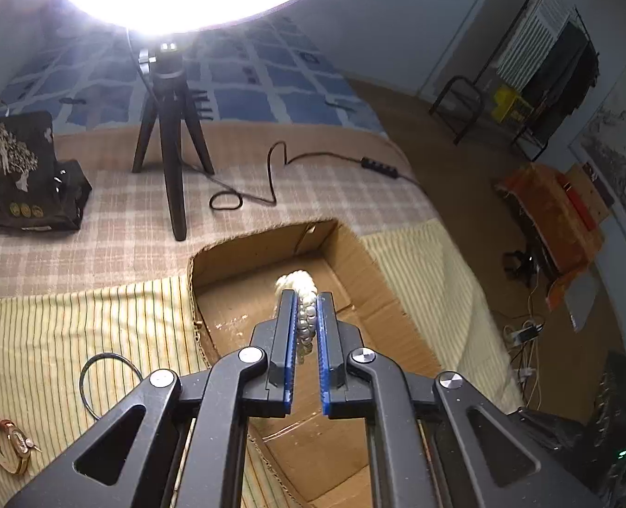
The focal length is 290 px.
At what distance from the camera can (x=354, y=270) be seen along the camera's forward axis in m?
0.303

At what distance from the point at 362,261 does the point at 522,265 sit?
3.778ft

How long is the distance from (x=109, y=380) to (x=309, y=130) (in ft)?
1.574

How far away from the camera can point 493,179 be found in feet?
5.002

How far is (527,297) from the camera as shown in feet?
3.368

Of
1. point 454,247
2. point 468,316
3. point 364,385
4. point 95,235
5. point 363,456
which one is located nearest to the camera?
point 364,385

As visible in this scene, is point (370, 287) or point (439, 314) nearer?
point (370, 287)

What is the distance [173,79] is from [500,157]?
240.8 centimetres

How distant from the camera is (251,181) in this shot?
1.211ft

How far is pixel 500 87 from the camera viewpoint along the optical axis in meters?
1.455

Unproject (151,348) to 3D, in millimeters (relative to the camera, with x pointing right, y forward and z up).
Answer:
(-147, 222, -90)

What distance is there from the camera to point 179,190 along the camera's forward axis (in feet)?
0.882

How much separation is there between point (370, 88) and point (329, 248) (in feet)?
5.455

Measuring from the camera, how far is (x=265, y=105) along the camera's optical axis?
1.670 ft

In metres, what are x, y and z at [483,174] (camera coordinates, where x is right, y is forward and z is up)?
(1.073, 1.502, 0.470)

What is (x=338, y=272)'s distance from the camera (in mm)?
323

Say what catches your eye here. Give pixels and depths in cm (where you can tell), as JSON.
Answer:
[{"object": "ring-light tripod", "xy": [170, 157]}, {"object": "box", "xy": [378, 278], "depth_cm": 28.0}, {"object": "black bag", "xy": [3, 176]}, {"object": "long pearl necklace", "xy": [302, 310]}]

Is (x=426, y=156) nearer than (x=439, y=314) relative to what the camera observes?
No
